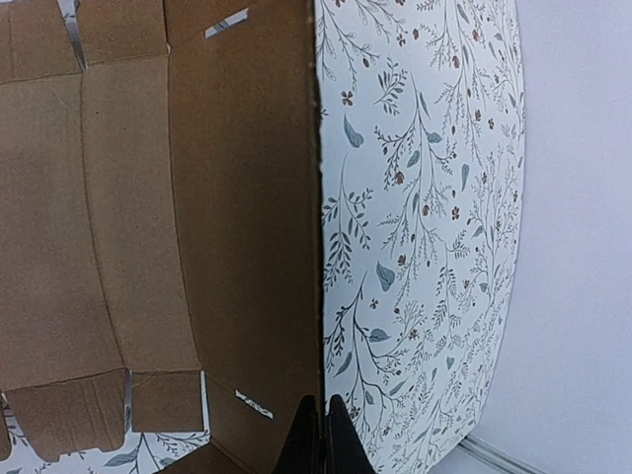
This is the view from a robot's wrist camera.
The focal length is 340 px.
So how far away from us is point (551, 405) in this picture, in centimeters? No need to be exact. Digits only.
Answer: 47
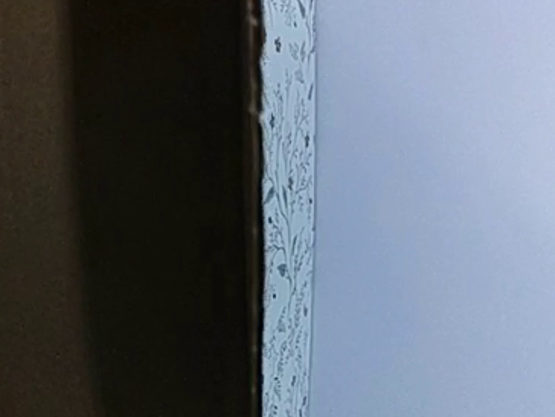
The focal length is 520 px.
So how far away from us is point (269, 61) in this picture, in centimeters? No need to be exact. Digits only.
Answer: 45
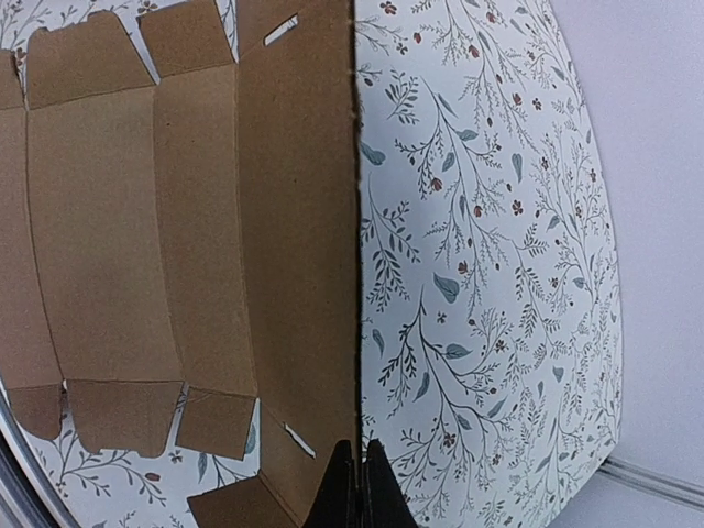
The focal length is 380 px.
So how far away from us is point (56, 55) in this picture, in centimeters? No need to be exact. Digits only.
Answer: 13
